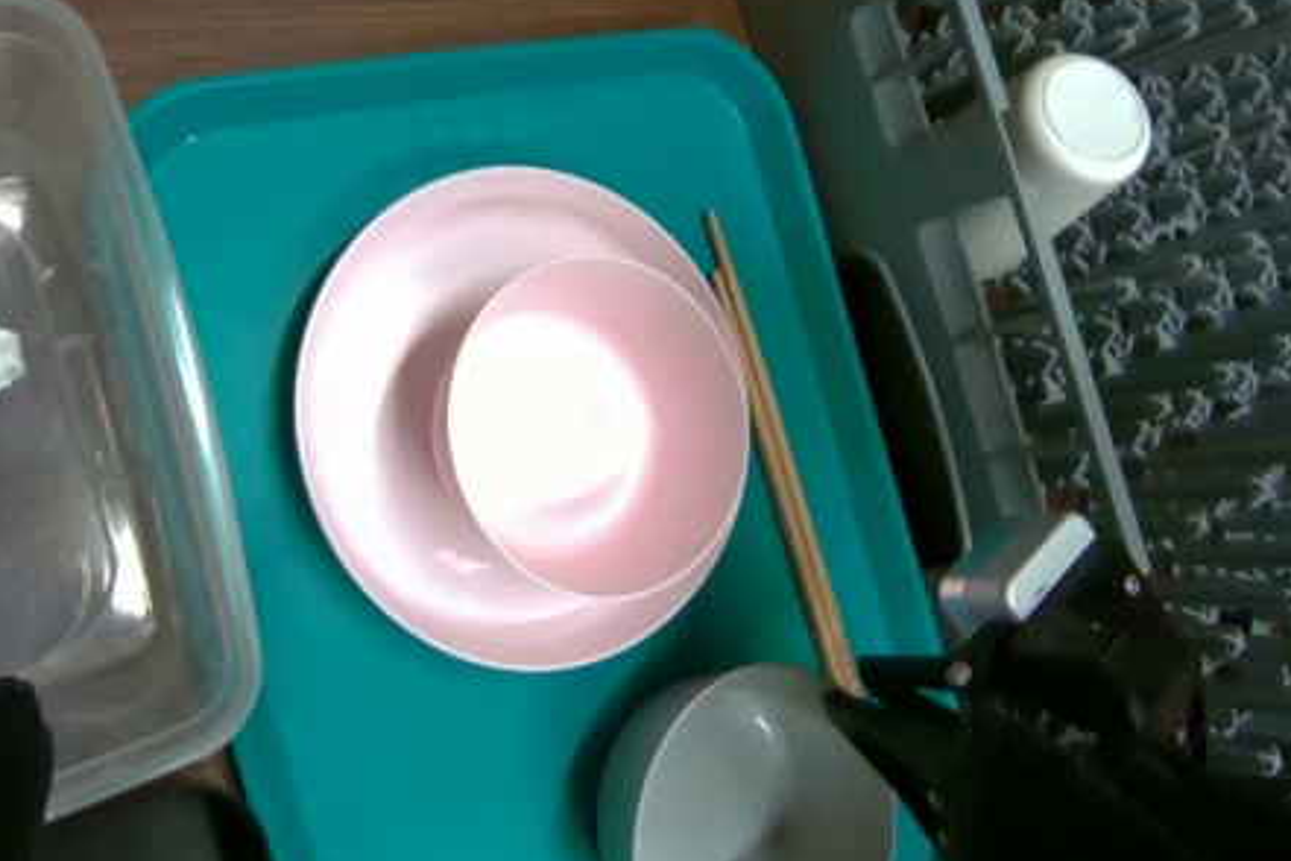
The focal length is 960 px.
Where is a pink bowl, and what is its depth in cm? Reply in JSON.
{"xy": [598, 411], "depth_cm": 37.8}
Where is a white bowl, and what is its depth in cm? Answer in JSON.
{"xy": [747, 803], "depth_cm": 39.0}
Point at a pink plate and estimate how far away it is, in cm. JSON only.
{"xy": [493, 221], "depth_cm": 36.4}
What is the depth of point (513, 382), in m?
0.36
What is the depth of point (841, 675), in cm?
41.3
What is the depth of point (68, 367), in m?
0.31
